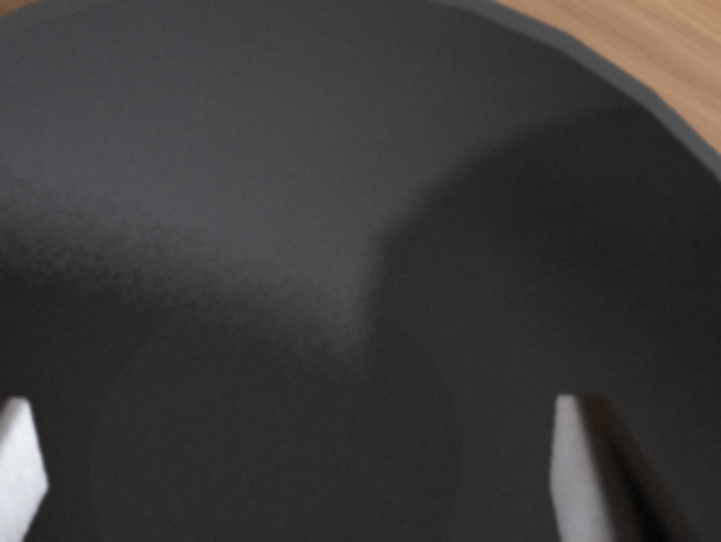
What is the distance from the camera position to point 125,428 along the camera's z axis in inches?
7.74

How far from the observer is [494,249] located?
7.50 inches

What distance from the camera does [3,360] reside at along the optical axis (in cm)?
18.4

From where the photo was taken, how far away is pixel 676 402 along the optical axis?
18.4cm

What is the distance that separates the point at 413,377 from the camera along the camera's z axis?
0.203 metres

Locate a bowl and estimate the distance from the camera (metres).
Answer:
[248, 373], 0.198 metres

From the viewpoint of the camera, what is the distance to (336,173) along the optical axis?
0.184 m
